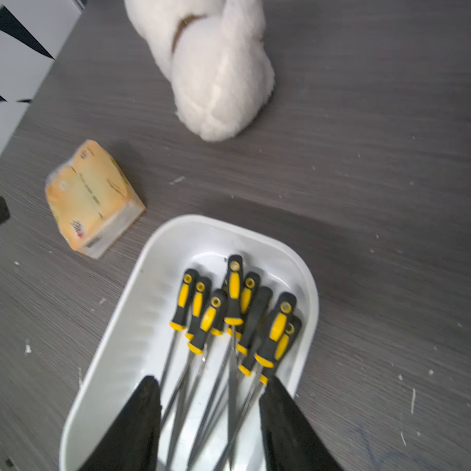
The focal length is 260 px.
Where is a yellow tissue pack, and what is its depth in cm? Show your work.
Location: (92, 199)
Edge pixels: (59, 230), (121, 172)
Apparent size = sqrt((121 - 59)^2 + (230 - 172)^2) = 85 px
Physical size: about 10.7 cm
Depth = focal length * physical size / apparent size = 260 * 10.7 / 85 = 32.7 cm
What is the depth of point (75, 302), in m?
0.35
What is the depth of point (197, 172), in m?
0.34
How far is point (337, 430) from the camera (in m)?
0.21
